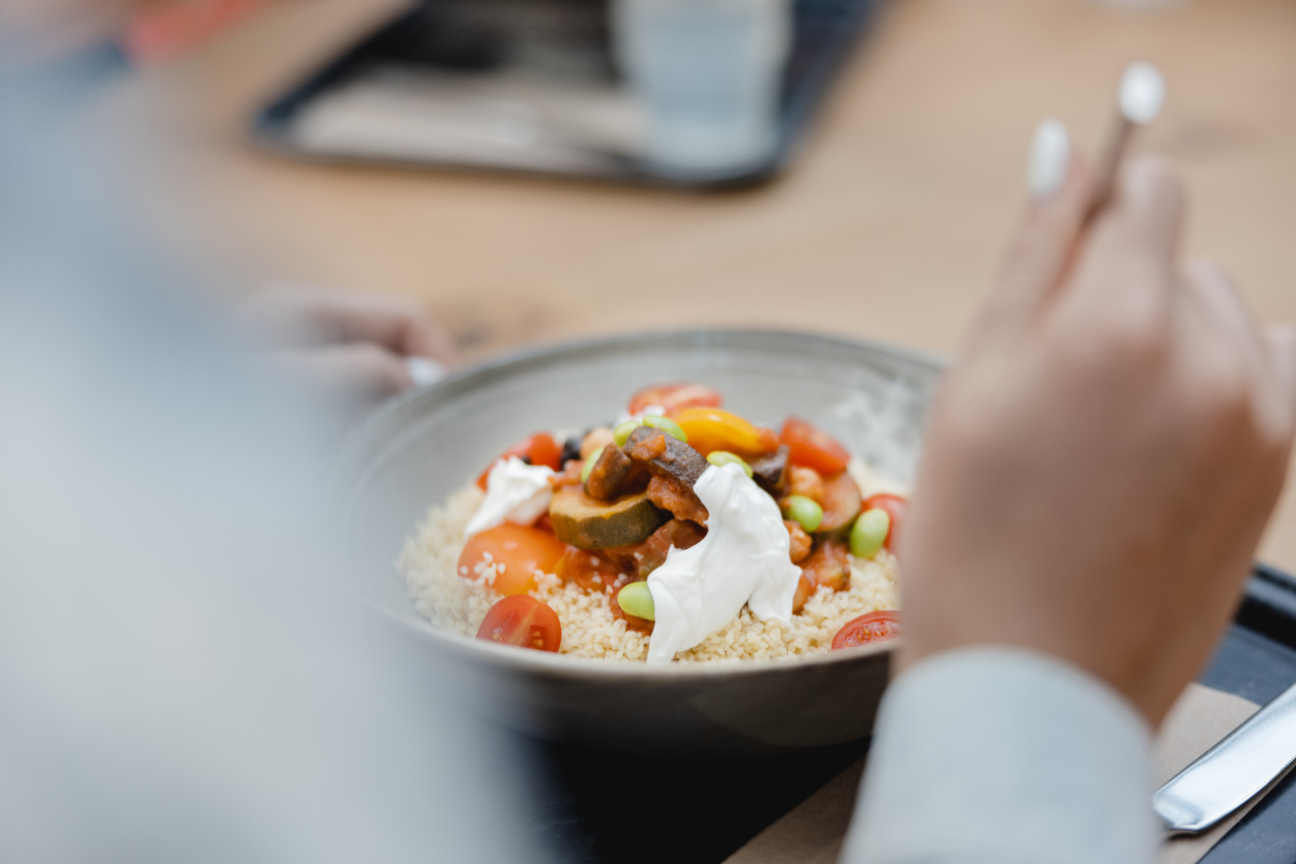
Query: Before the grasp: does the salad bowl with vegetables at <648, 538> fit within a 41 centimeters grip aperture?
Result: yes
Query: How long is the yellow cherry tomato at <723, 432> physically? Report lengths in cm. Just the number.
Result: 3.7
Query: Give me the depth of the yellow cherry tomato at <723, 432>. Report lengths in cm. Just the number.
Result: 52.2
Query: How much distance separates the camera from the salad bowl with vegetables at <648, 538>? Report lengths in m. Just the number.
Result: 0.505
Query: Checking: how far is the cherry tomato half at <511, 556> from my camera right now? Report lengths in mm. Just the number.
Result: 516
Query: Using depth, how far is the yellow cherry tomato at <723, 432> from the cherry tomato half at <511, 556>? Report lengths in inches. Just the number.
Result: 3.2
